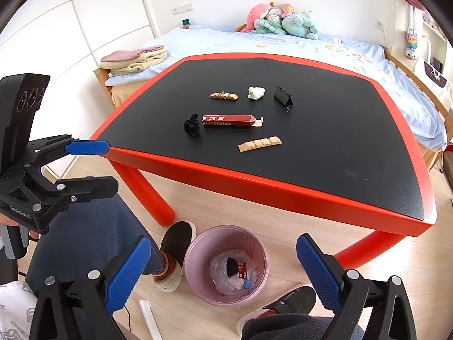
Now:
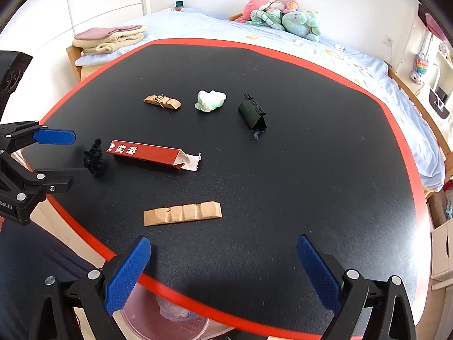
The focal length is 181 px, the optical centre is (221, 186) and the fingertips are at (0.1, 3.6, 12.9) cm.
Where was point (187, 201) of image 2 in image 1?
[261, 137]
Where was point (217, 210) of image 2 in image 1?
[278, 140]
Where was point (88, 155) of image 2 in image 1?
[191, 122]
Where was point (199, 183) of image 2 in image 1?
[264, 132]
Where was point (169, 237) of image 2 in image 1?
[256, 155]
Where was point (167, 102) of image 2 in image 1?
[229, 96]
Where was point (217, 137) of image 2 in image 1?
[266, 111]
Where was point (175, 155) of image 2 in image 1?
[249, 118]
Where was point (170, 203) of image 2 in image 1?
[252, 139]
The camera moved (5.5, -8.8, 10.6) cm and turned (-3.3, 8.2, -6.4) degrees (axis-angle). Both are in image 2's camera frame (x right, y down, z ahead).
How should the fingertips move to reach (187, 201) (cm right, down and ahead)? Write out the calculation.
Same point in image 1: (261, 137)
Lens distortion: small
Without the rotation = (261, 137) rotated by (3.3, -8.2, 6.4) degrees = (241, 130)
Disparity in y = 130 - 201 = -71 px
Pixels from centre = 130 - 186 = -56 px
Depth = (focal length · move down - pixels from centre · move ahead) / disparity = (181 · (-8.8) - (-56) · 10.6) / (-71) = (-1592.8 - (-593.6)) / (-71) = -999.2 / (-71) = 14.1 cm
Right of the camera = (x - centre x) · depth / focal length = (187 - 221) · 14.1 / 181 = -2.6 cm
Down from the camera = (y - centre y) · depth / focal length = (201 - 186) · 14.1 / 181 = 1.2 cm
From the fingertips = (right, down, depth) - fingertips = (-2.6, 1.2, 14.1) - (0.1, 3.6, 12.9) = (-2.7, -2.4, 1.2) cm
Between the fingers? no
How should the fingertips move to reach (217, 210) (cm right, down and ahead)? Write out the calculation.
Same point in image 1: (278, 140)
Lens distortion: small
Without the rotation = (278, 140) rotated by (3.3, -8.2, 6.4) degrees = (256, 136)
Disparity in y = 136 - 210 = -74 px
Pixels from centre = 136 - 186 = -50 px
Depth = (focal length · move down - pixels from centre · move ahead) / disparity = (181 · (-8.8) - (-50) · 10.6) / (-74) = (-1592.8 - (-530)) / (-74) = -1062.8 / (-74) = 14.4 cm
Right of the camera = (x - centre x) · depth / focal length = (217 - 221) · 14.4 / 181 = -0.3 cm
Down from the camera = (y - centre y) · depth / focal length = (210 - 186) · 14.4 / 181 = 1.9 cm
From the fingertips = (right, down, depth) - fingertips = (-0.3, 1.9, 14.4) - (0.1, 3.6, 12.9) = (-0.4, -1.7, 1.5) cm
Between the fingers? no
